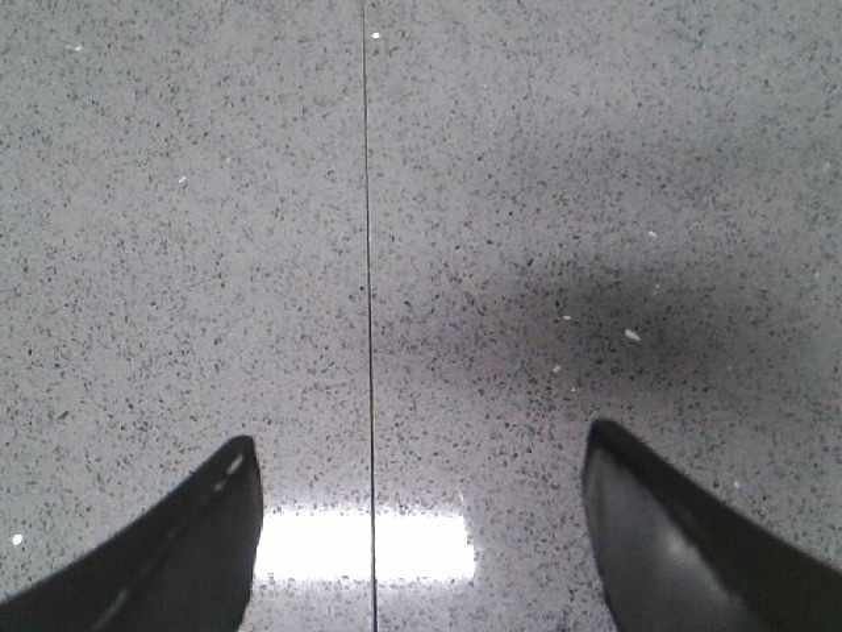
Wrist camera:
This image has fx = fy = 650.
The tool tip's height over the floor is 19 centimetres.
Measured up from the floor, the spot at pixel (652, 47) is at 0 centimetres.
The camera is 31 centimetres above the floor.
